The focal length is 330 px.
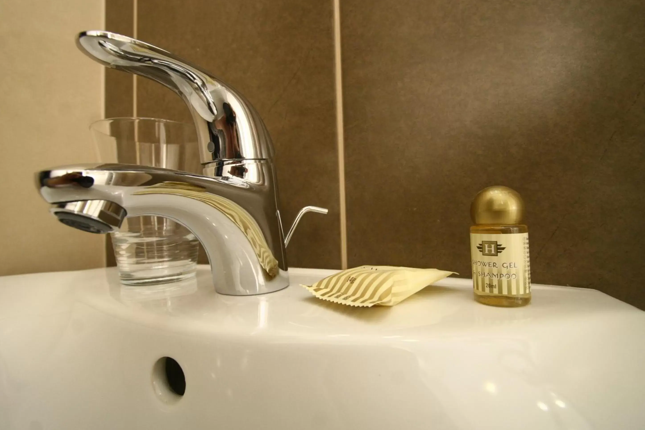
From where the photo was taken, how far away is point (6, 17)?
0.49 metres

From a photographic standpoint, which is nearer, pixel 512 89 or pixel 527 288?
pixel 527 288

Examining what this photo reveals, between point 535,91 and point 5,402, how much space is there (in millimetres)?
575

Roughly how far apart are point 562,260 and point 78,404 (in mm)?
454

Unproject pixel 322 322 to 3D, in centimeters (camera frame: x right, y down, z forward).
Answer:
(0, 7, 22)

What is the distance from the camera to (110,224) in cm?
21

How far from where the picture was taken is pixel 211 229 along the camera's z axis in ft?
0.96

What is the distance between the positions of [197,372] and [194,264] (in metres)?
0.21

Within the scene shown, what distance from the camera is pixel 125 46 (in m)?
0.25

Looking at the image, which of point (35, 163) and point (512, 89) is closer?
point (512, 89)

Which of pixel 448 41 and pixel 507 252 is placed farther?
pixel 448 41

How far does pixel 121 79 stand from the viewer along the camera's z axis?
581 mm

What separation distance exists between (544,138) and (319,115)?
245 mm

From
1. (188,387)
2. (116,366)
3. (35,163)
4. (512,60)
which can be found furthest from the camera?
(35,163)

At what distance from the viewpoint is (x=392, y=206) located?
0.38 meters

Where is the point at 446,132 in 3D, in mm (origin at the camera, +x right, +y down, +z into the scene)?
(133, -89, 351)

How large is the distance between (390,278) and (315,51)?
31 cm

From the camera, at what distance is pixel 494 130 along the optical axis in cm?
33

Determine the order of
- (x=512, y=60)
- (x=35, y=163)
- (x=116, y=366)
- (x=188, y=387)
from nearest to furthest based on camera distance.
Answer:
1. (x=188, y=387)
2. (x=116, y=366)
3. (x=512, y=60)
4. (x=35, y=163)

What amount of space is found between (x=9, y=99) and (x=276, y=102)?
0.41 m

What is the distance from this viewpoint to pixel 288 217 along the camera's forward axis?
44 cm

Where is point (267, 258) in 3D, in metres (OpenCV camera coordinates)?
(-0.05, 0.04, 0.32)

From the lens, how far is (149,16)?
541mm
